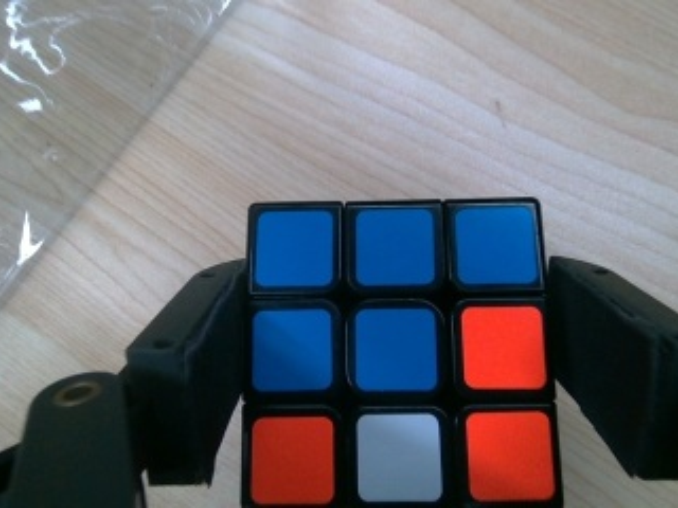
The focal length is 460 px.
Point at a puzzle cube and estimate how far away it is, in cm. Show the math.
Pixel: (397, 350)
Endpoints: (248, 352), (547, 352)
Size in the image = 547 − 248 = 299 px
True size ≈ 5.6 cm
Depth = focal length × true size ÷ size in the image = 460 × 5.6 ÷ 299 = 8.6 cm
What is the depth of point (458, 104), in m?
0.150
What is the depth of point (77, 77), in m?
0.156
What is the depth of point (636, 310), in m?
0.072
